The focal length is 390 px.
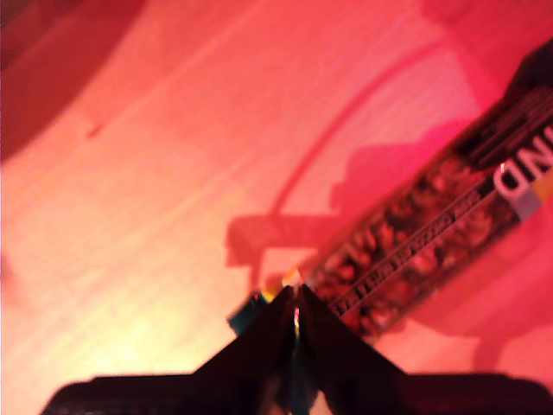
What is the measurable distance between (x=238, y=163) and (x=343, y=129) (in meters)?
0.046

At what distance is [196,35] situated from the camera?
0.166m

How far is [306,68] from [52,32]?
114mm

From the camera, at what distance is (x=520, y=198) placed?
0.435ft

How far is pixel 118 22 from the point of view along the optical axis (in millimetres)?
170

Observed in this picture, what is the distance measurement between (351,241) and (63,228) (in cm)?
12.5

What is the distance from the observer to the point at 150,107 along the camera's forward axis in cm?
16.8

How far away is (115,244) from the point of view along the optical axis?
0.170 metres

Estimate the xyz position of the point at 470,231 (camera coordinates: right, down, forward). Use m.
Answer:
(0.063, 0.005, 0.135)

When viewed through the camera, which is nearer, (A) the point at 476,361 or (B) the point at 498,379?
(B) the point at 498,379

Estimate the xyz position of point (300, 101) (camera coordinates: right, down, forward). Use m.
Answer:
(0.006, -0.047, 0.161)

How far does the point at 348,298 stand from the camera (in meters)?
0.142

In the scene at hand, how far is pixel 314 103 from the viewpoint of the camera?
16.0 centimetres

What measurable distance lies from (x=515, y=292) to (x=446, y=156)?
0.200 ft

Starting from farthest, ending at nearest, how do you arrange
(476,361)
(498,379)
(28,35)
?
(28,35) > (476,361) > (498,379)

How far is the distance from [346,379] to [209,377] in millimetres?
23

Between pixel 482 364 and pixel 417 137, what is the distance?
0.092 m

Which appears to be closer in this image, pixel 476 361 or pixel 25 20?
pixel 476 361

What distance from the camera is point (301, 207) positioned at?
16.1 centimetres

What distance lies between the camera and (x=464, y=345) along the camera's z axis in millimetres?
153

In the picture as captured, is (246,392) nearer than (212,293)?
Yes

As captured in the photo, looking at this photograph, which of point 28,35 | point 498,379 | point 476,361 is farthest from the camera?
point 28,35

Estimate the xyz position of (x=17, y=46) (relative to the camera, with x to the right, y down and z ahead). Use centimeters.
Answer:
(-12.1, -7.6, 17.5)
